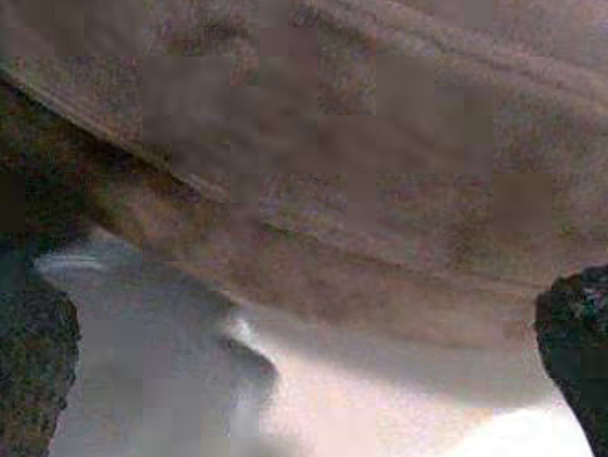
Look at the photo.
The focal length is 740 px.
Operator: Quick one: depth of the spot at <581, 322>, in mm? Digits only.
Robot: 96
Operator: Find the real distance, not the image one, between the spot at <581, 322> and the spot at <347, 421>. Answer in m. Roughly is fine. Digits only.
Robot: 0.46
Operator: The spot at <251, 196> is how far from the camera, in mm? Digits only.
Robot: 312
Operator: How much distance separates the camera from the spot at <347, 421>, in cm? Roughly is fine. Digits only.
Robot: 54
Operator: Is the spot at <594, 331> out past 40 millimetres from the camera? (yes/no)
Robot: yes
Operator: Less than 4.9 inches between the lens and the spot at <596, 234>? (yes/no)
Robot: no
